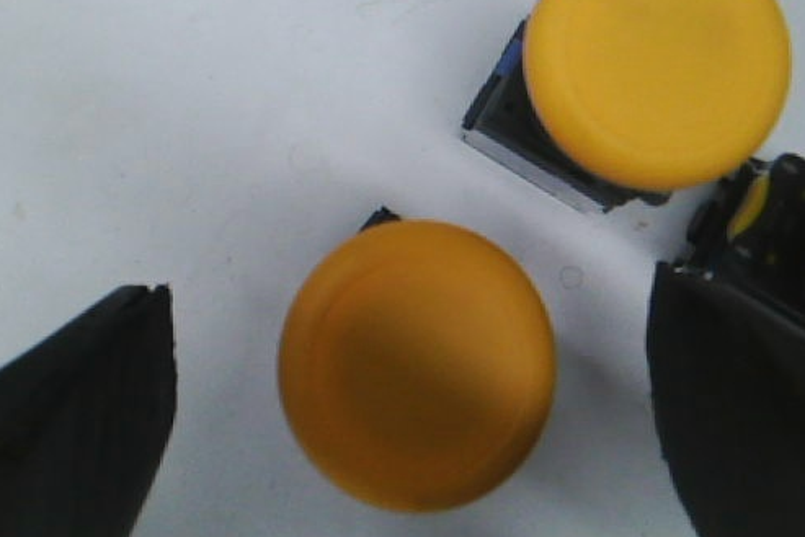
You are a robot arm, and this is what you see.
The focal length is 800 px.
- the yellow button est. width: 3.8 cm.
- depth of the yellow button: 10.8 cm.
